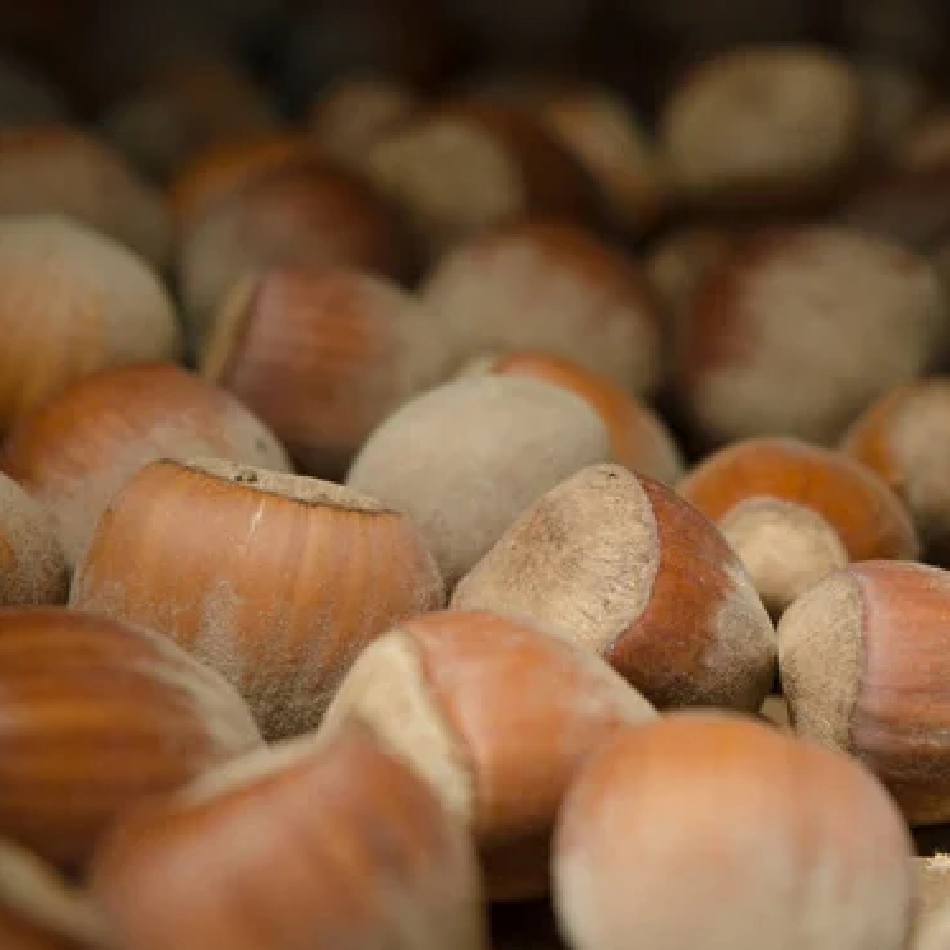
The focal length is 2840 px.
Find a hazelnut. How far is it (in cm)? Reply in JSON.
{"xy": [258, 576], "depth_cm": 15.1}
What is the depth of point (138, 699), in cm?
13.5
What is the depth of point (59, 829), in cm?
13.1
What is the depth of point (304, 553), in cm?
15.2
